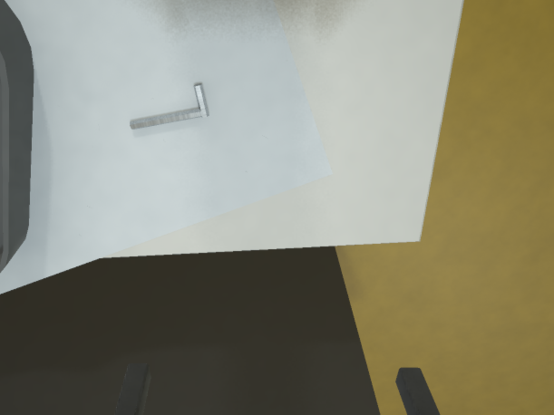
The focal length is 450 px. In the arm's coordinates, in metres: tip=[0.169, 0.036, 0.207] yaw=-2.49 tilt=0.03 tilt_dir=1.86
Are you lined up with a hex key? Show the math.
Hex key: at (177, 116)
Going straight down, the gripper lands at: (258, 101)
Error right in the picture ≈ -0.064 m
Error up in the picture ≈ -0.010 m
Picture right, in the arm's axes = (cos(yaw), sin(yaw)) = (cos(-2.49), sin(-2.49)) = (-0.795, -0.606)
Picture up, in the arm's axes = (-sin(yaw), cos(yaw)) = (0.606, -0.795)
Move = error right × picture right + error up × picture up = -0.064 × (-0.795, -0.606) + (-0.010) × (0.606, -0.795) = (0.045, 0.047) m
Goal = tip + move = (0.169, 0.036) + (0.045, 0.047) = (0.214, 0.083) m
Length of the move = √(0.045² + 0.047²) = 0.065 m
Lined up (within 0.02 m)? 0.065 ≥ 0.02, so no
